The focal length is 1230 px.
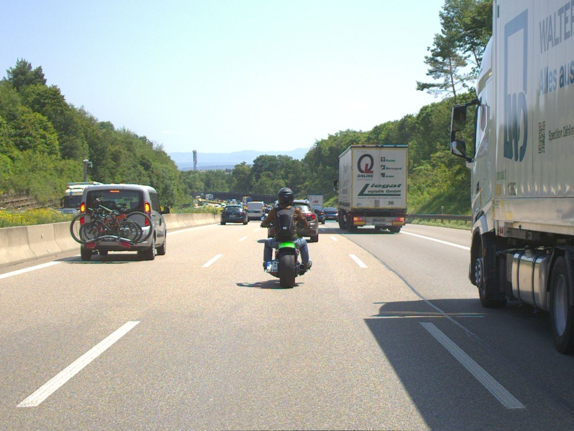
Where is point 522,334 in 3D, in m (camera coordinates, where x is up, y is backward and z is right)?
(-1.31, -13.66, 2.63)

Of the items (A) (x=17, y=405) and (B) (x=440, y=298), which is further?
(B) (x=440, y=298)

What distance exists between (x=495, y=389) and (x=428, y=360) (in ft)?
5.63

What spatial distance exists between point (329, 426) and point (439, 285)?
1284cm

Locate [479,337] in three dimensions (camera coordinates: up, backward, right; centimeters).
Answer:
(-131, -1324, 208)

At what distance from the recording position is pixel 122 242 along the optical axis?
27.6 meters

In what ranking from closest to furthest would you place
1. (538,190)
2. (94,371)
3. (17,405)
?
(17,405), (94,371), (538,190)

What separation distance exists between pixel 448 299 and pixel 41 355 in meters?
8.09

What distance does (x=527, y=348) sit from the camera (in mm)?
12455

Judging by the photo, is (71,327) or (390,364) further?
(71,327)

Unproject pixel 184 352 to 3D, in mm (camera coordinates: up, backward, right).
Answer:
(-1337, -12128, -1011)

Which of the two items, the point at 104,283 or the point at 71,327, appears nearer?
the point at 71,327

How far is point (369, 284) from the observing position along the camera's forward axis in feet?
69.6

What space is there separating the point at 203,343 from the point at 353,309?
430 cm

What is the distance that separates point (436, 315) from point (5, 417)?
324 inches

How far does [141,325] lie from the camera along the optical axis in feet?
47.5

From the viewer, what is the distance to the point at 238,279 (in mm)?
22461

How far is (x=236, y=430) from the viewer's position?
799 cm

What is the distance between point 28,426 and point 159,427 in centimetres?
88

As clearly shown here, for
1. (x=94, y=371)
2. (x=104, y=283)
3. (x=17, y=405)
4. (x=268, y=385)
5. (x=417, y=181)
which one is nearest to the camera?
(x=17, y=405)

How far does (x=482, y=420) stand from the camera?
843cm

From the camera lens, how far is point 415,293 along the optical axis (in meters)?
19.4

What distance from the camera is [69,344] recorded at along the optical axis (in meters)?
12.5
